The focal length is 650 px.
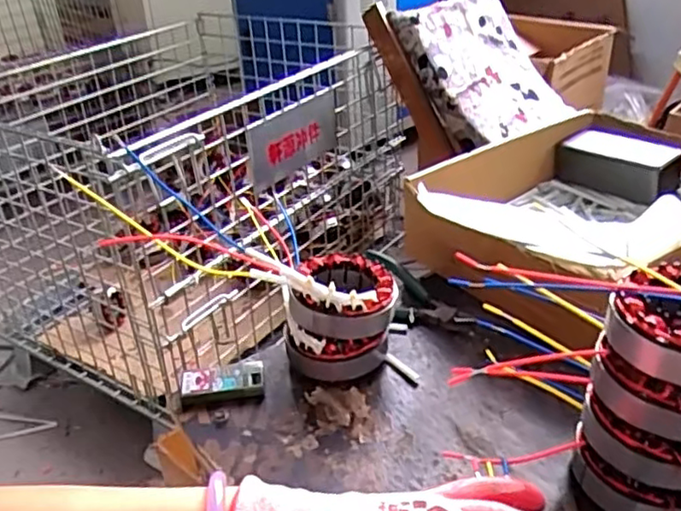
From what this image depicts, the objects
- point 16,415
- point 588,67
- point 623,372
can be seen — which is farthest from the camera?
point 588,67

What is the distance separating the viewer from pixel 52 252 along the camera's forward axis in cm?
123.7

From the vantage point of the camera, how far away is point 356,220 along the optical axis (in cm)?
145.2

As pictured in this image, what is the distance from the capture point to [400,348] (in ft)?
1.878

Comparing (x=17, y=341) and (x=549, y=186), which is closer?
(x=549, y=186)

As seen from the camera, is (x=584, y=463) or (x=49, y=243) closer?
(x=584, y=463)

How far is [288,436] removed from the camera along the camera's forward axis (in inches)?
19.29

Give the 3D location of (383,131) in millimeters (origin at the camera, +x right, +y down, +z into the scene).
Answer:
(96, -279, 1454)

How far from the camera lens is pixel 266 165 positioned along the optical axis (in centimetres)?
109.3

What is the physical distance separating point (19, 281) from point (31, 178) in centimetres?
25.6

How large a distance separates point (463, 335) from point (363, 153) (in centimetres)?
93.2

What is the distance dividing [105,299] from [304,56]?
69.6cm

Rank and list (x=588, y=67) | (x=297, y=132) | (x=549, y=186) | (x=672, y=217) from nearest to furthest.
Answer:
(x=672, y=217) < (x=549, y=186) < (x=297, y=132) < (x=588, y=67)

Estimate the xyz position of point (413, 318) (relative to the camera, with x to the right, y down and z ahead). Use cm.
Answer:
(6.7, 5.7, 59.2)

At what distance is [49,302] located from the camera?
129.8cm

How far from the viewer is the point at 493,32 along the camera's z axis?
1367 mm

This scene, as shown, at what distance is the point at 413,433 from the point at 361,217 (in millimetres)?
990

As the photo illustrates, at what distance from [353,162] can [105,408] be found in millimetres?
740

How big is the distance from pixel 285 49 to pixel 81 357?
0.795m

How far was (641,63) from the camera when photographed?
222.5cm

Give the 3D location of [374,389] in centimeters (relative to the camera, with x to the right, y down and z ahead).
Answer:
(2.8, 11.0, 53.1)

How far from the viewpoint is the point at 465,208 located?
51.2cm
